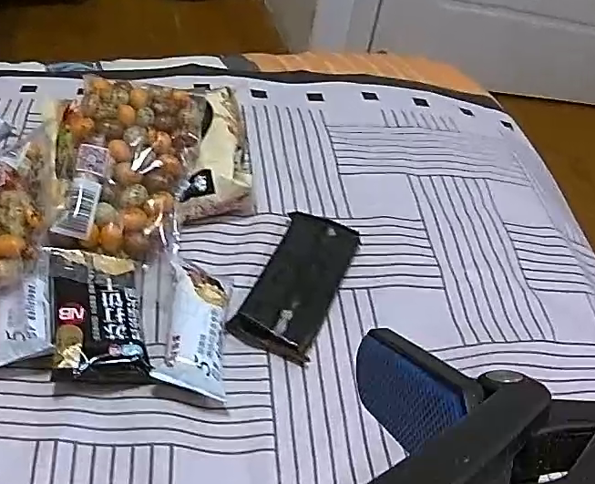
the surface at (498, 400) vs the flat black packet at pixel (295, 286) closest:
The surface at (498, 400).
camera proximity the surface at (197, 275) vs the surface at (570, 290):
The surface at (197, 275).
distance from the surface at (315, 321) to the flat black packet at pixel (295, 286):
3.0 centimeters.
straight-line distance the surface at (498, 400) to the surface at (570, 290):
46.4 centimeters.
the surface at (559, 274) camera distance:
52.1 centimeters.
the surface at (315, 321) observed depth:
43.0 centimeters.
the surface at (197, 275)–the surface at (552, 287) distance:
27.8 centimeters.
less depth (the surface at (552, 287) vs the surface at (179, 457)):
The surface at (179, 457).
